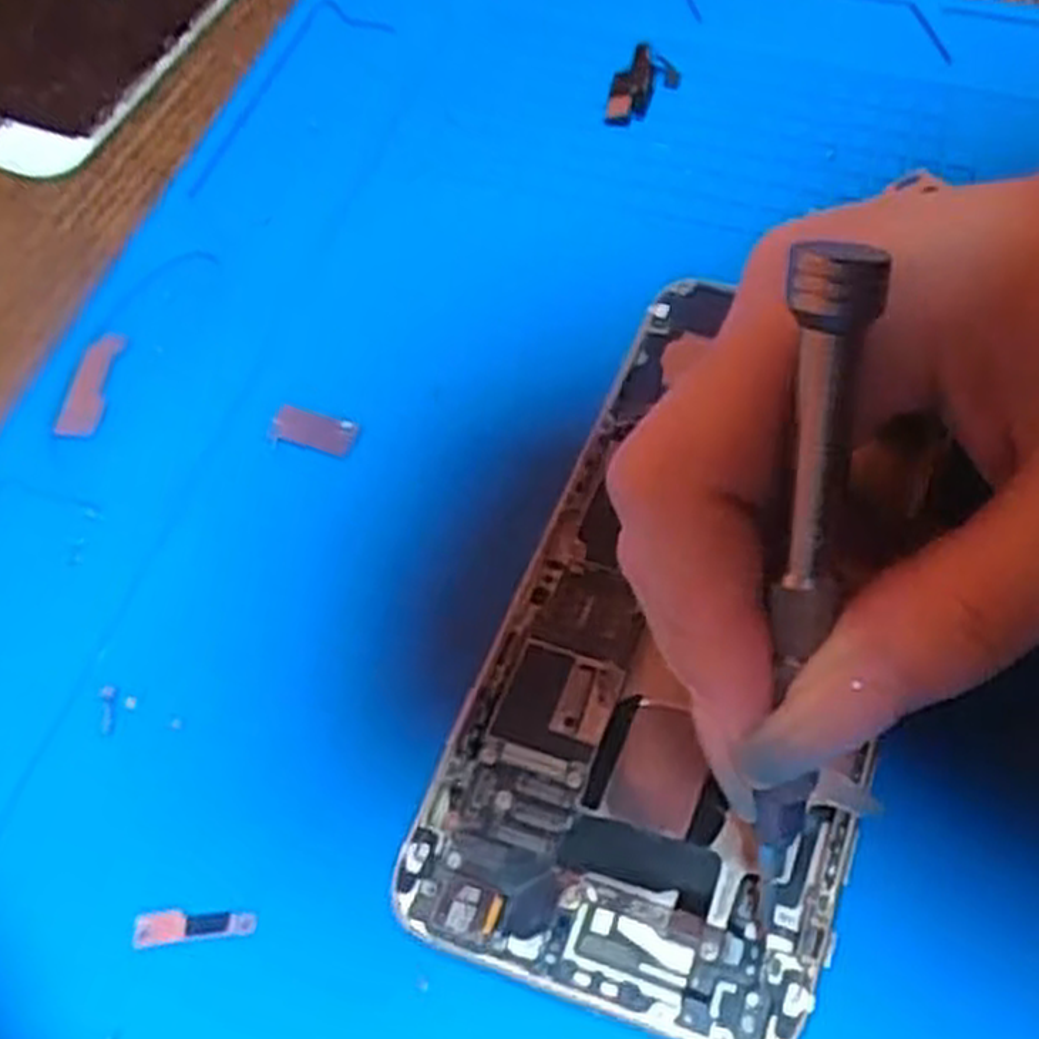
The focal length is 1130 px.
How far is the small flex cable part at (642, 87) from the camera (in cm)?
27.5
